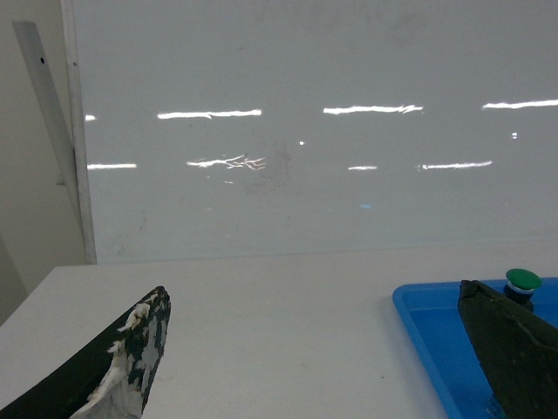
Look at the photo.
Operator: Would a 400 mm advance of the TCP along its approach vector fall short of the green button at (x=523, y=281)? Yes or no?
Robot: no
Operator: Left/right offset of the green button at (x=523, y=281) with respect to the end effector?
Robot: 28.2 cm to the right
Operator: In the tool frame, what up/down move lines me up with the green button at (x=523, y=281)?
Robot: 21.5 cm down
